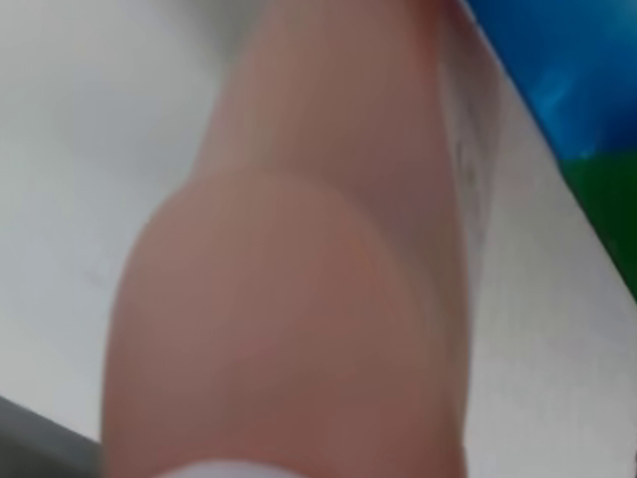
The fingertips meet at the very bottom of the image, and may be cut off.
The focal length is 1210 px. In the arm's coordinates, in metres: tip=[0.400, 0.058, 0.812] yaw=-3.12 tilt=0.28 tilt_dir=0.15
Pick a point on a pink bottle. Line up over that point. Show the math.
Pink bottle: pixel (313, 279)
Where the gripper would land: (351, 161)
Offset right in the picture: about 0.007 m (measured in the arm's xy plane; from this camera angle, the point appears left of the landing spot)
Offset up in the picture: about 0.027 m (measured in the arm's xy plane; from this camera angle, the point appears below the landing spot)
Picture right, in the arm's axes = (cos(yaw), sin(yaw)) = (cos(-3.12), sin(-3.12)) = (-1.000, -0.022)
Picture up, in the arm's axes = (-sin(yaw), cos(yaw)) = (0.022, -1.000)
Move = offset right * picture right + offset up * picture up = 0.007 * (-1.000, -0.022) + 0.027 * (0.022, -1.000) = (-0.006, -0.027) m
Goal = tip + move = (0.400, 0.058) + (-0.006, -0.027) = (0.394, 0.031) m
Distance to move = sqrt((-0.006)^2 + (-0.027)^2) = 0.028 m
Lined up to begin with (within 0.02 m)? 0.028 >= 0.02, so no
